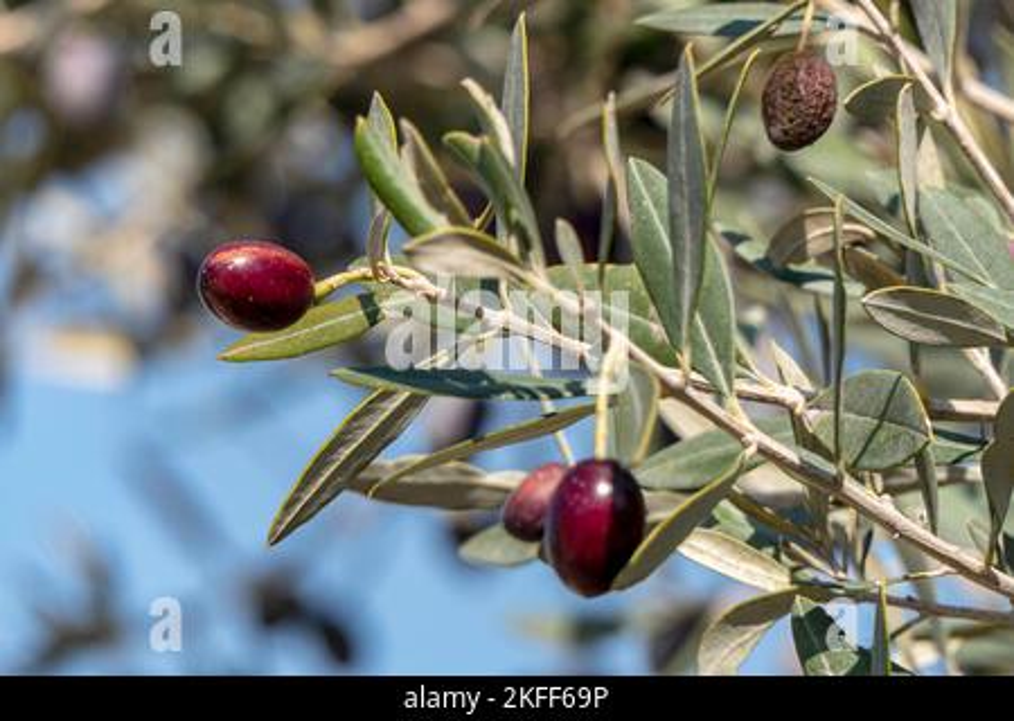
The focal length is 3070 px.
Give the 3D distance separating the dark red ripe olive at (593,526) and the narrow lanceolate leaf at (686,201). Report lengths in centimeters. Answer: 5.6 centimetres
Estimate the distance between the camera and the dark red ripe olive at (593,526). Report lengths in centimeters. Answer: 49.1 centimetres.
wondering how long the narrow lanceolate leaf at (686,201) is
Report lengths in centimeters. Answer: Looks like 5.1 centimetres.
What depth would a depth sensor at the camera report for the narrow lanceolate leaf at (686,201)? Report lengths in centimeters. Answer: About 50.5 centimetres from the camera.
The dark red ripe olive at (593,526): how wide? Report lengths in centimeters. Answer: Just about 1.6 centimetres.
